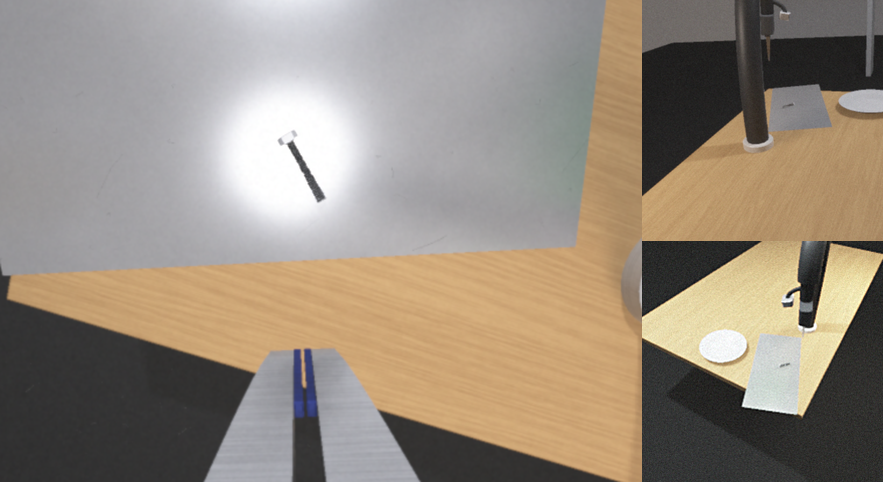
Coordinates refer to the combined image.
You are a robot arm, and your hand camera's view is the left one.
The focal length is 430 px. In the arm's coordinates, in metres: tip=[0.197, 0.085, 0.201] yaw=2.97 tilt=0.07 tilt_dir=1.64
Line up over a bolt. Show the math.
Bolt: pixel (302, 164)
Where the gripper would land: (292, 242)
Error right in the picture ≈ 0.009 m
Error up in the picture ≈ 0.055 m
Picture right, in the arm's axes = (cos(yaw), sin(yaw)) = (cos(2.97), sin(2.97)) = (-0.985, 0.171)
Picture up, in the arm's axes = (-sin(yaw), cos(yaw)) = (-0.171, -0.985)
Move = error right × picture right + error up × picture up = 0.009 × (-0.985, 0.171) + 0.055 × (-0.171, -0.985) = (-0.018, -0.053) m
New position = tip + move = (0.197, 0.085) + (-0.018, -0.053) = (0.179, 0.032) m
Length of the move = √((-0.018)² + (-0.053)²) = 0.056 m
Lined up to begin with (within 0.02 m)? 0.056 ≥ 0.02, so no
